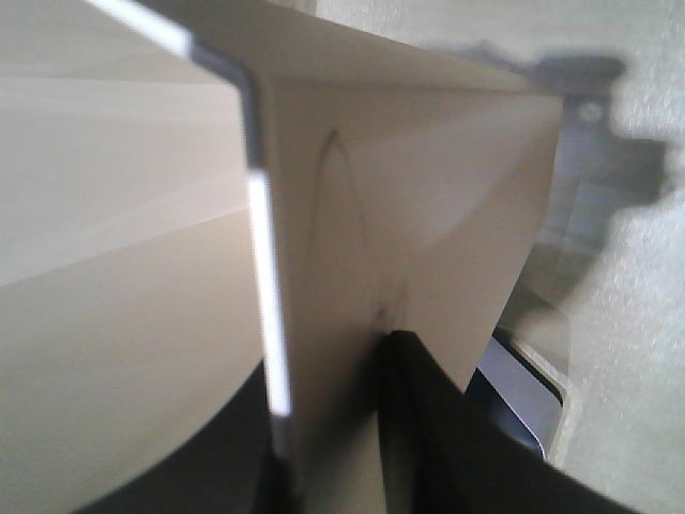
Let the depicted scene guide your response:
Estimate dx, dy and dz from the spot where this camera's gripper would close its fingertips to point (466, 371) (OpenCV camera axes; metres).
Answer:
(0.049, 0.023, 0.092)

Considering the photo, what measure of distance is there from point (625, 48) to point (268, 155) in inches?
25.24

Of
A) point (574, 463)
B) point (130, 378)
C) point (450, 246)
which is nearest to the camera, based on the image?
point (450, 246)

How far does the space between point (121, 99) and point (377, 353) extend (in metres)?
0.329

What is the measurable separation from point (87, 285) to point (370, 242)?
0.285 meters

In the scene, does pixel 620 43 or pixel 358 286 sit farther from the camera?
pixel 620 43

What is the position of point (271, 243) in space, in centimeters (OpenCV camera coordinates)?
(-1.1, 0.1, 7.9)

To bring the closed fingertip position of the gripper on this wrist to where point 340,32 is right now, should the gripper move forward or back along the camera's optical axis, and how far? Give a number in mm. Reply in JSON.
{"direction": "forward", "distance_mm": 27}

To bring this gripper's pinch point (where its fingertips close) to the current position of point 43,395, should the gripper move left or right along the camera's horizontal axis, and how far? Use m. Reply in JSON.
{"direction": "left", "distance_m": 0.148}

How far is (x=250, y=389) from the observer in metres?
0.089

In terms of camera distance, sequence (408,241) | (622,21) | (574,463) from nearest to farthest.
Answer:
(408,241) → (622,21) → (574,463)

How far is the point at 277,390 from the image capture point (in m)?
0.084

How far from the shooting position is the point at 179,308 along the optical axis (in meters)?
0.350

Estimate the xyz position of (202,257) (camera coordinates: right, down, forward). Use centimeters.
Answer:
(-10.6, 1.4, 40.2)

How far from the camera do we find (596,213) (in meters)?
0.642

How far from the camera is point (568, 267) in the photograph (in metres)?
0.674

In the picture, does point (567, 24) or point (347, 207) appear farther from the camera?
point (567, 24)

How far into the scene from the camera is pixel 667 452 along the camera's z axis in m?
0.631

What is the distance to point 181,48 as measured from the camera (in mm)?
78

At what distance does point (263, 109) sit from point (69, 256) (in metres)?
0.323

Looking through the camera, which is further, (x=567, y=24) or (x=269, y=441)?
(x=567, y=24)

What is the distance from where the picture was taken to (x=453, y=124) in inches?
5.67

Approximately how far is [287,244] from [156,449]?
0.239m

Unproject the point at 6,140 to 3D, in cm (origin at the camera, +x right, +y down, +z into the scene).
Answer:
(-20.6, -6.0, 32.7)

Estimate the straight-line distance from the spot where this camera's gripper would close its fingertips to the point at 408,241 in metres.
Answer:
0.034

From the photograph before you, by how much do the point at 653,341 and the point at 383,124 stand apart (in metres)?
0.637

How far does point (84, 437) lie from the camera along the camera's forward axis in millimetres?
258
